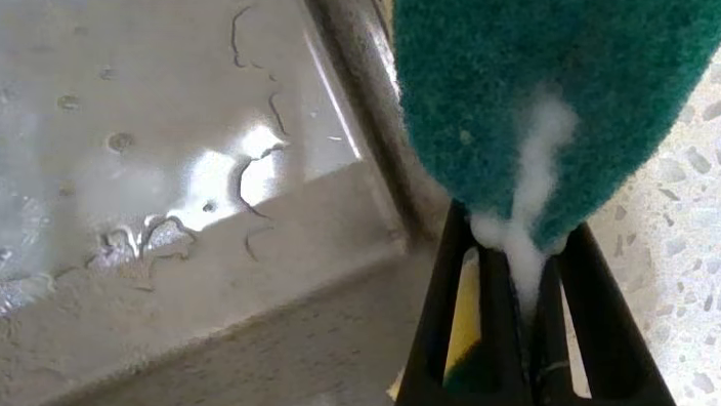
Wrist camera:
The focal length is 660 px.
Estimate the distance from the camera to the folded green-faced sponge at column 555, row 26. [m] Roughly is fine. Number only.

0.10

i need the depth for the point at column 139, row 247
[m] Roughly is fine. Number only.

0.33

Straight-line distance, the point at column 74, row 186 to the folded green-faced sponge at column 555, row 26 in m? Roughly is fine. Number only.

0.28

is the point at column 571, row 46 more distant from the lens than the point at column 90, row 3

No.

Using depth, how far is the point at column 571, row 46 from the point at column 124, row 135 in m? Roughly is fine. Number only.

0.26

